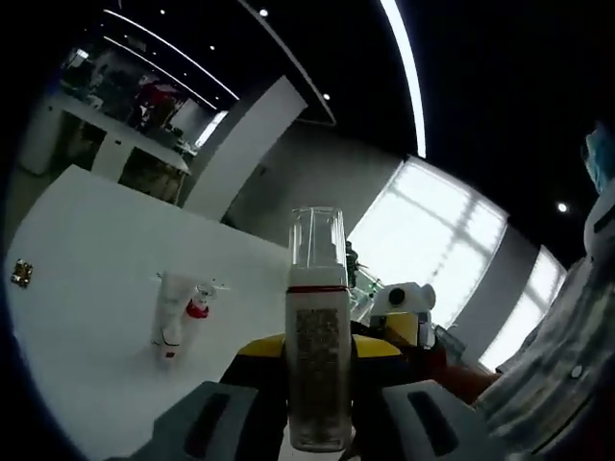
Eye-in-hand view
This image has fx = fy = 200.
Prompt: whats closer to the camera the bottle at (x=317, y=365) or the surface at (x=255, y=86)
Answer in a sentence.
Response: Weighing the bottle at (x=317, y=365) against the surface at (x=255, y=86) for camera distance, the nearer is the bottle at (x=317, y=365).

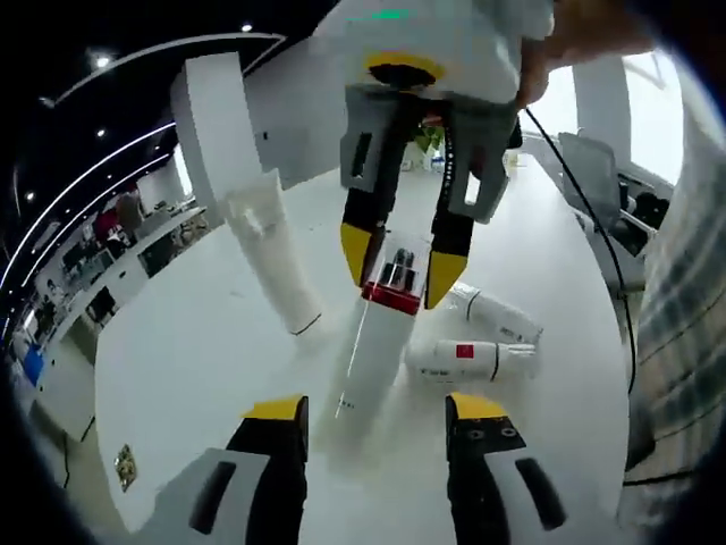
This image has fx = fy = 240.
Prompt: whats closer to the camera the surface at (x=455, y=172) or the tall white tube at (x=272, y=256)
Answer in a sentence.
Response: Weighing the surface at (x=455, y=172) against the tall white tube at (x=272, y=256) for camera distance, the nearer is the surface at (x=455, y=172).

